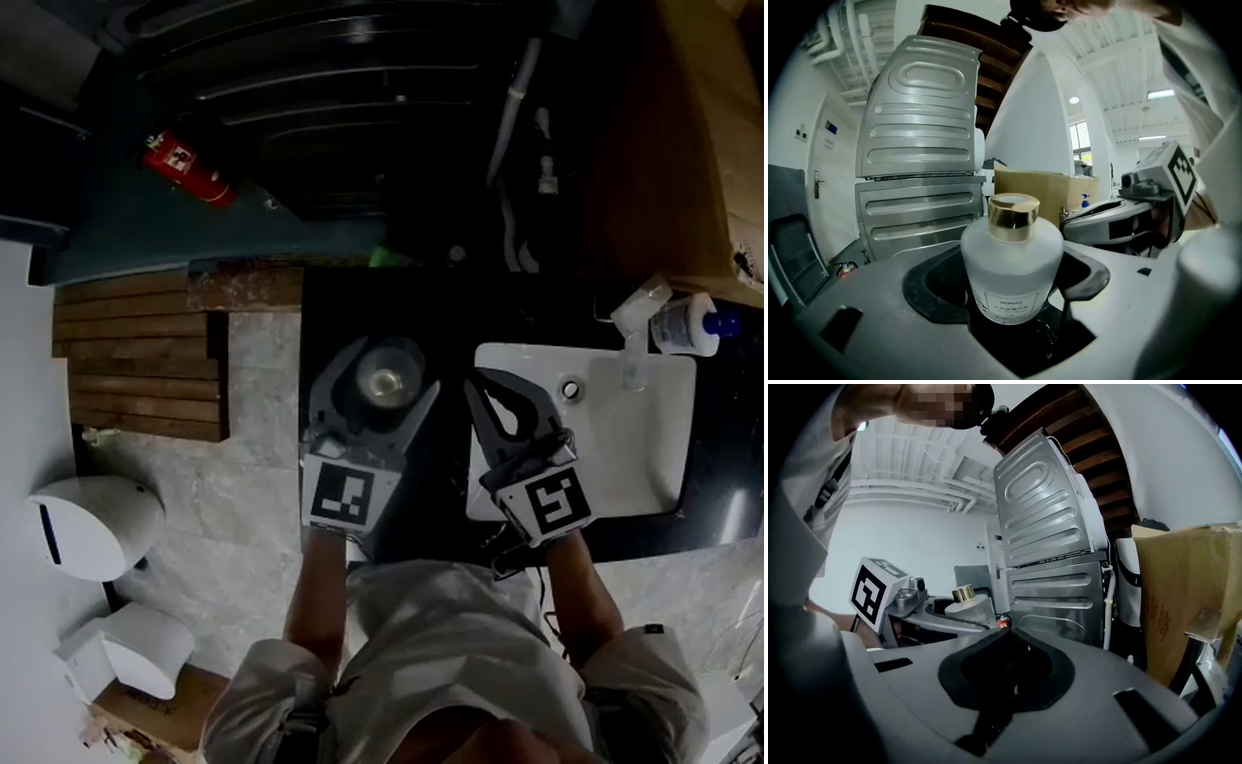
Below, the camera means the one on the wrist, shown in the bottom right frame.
- The bottle at <968, 605> — depth, in mm?
- 130 millimeters
- Tell me if point <1031, 580> is beyond 280 millimeters from the camera.
- Yes
- Distance from the bottle at <968, 605> to point <1031, 580>, in mm?
- 445 millimeters
